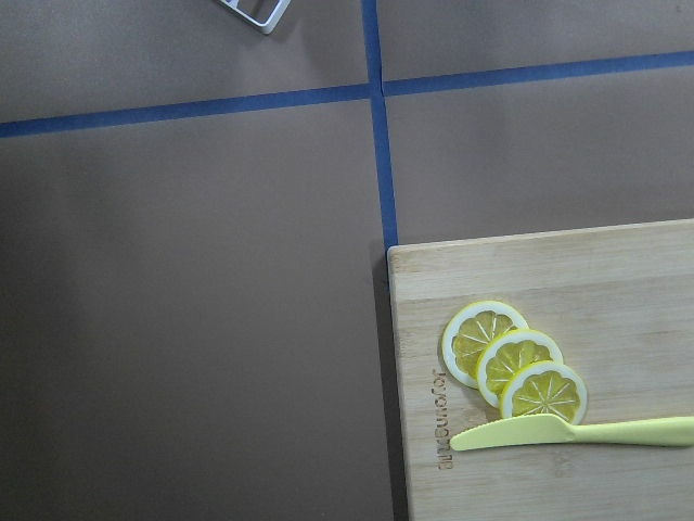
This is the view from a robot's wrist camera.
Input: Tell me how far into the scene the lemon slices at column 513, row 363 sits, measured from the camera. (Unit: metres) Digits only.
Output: 0.336
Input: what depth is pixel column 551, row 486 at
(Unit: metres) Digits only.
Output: 0.351
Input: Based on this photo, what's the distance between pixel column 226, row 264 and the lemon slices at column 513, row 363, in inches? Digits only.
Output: 8.2
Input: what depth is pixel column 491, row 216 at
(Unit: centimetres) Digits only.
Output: 35.1
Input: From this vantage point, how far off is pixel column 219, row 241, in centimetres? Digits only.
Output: 35.3
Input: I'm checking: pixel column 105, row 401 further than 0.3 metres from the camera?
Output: Yes
